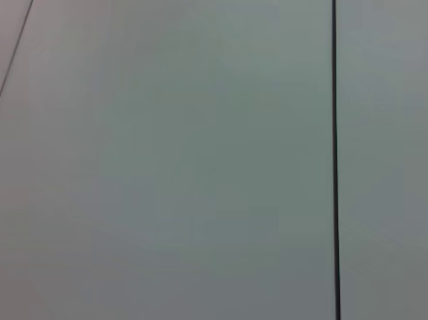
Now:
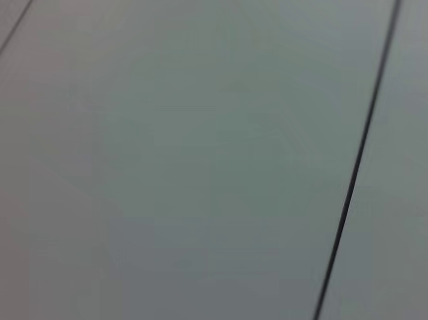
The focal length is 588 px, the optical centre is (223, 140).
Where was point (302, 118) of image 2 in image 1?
[266, 214]
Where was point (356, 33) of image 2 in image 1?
[290, 116]
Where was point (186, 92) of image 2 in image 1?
[149, 224]
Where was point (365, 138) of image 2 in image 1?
[331, 215]
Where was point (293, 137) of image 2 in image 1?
[264, 236]
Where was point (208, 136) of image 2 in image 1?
[182, 262]
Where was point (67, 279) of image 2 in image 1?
out of view
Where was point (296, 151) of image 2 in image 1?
[271, 249]
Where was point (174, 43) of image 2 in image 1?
[123, 179]
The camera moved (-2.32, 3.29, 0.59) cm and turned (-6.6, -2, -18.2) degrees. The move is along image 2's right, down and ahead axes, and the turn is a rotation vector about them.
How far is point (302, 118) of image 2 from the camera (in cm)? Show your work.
Same point in image 1: (266, 214)
Lens distortion: small
Corrected for the turn = (266, 214) rotated by (6.6, 2, 18.2) degrees = (271, 160)
Parallax in y = 160 − 118 = 42 px
Pixels from centre = 160 − 140 = 20 px
Depth = (focal length × move down − pixels from centre × move ahead) ÷ parallax = (588 × 3.29 − 20 × 0.59) ÷ 42 = (1934.52 − 11.8) ÷ 42 = 1922.72 ÷ 42 = 45.8 cm
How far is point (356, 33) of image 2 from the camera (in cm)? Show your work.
Same point in image 1: (290, 116)
Lens distortion: small
Corrected for the turn = (290, 116) rotated by (6.6, 2, 18.2) degrees = (326, 74)
Parallax in y = 74 − 33 = 41 px
Pixels from centre = 74 − 140 = -66 px
Depth = (focal length × move down − pixels from centre × move ahead) ÷ parallax = (588 × 3.29 − (-66) × 0.59) ÷ 41 = (1934.52 − (-38.94)) ÷ 41 = 1973.46 ÷ 41 = 48.1 cm
